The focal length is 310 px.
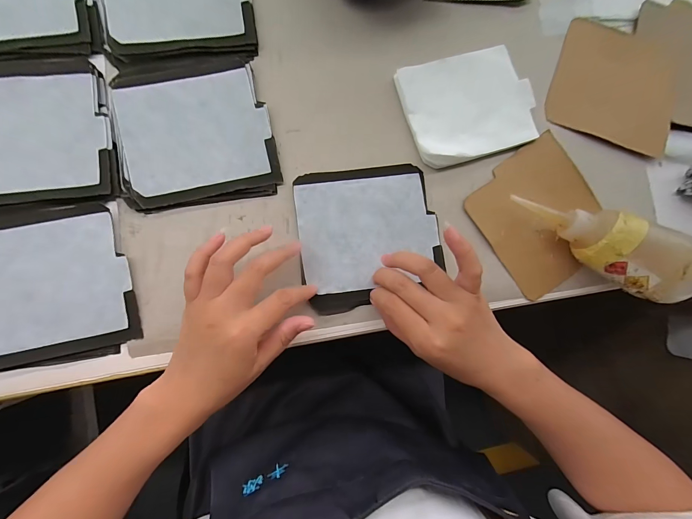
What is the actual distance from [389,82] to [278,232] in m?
0.20

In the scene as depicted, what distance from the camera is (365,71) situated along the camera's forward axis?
330mm

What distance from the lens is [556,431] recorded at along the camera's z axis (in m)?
0.28

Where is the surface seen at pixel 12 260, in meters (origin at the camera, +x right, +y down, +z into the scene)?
(-0.293, 0.001, 0.277)

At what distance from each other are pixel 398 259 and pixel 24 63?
1.286 ft

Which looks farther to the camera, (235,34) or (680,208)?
(680,208)

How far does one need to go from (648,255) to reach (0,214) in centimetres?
58.3

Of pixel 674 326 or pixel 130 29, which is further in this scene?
pixel 674 326

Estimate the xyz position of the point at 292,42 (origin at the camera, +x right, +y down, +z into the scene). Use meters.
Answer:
(-0.055, -0.224, 0.325)

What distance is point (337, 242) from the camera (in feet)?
1.00

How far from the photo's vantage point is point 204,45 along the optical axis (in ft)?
1.02

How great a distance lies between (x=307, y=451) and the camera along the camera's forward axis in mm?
281

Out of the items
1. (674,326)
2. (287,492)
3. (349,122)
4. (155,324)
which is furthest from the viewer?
(674,326)

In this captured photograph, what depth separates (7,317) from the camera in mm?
270

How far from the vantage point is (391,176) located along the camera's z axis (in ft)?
1.03

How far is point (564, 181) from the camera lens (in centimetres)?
33.1

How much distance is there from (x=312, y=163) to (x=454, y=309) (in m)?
0.19

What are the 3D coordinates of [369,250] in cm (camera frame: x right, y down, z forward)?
(2.3, -0.9, 30.7)

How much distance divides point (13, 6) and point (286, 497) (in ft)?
1.63

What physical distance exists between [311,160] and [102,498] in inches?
12.80

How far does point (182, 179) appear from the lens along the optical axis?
29.7cm

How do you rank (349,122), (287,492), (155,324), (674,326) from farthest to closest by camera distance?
(674,326)
(349,122)
(155,324)
(287,492)

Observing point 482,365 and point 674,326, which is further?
point 674,326
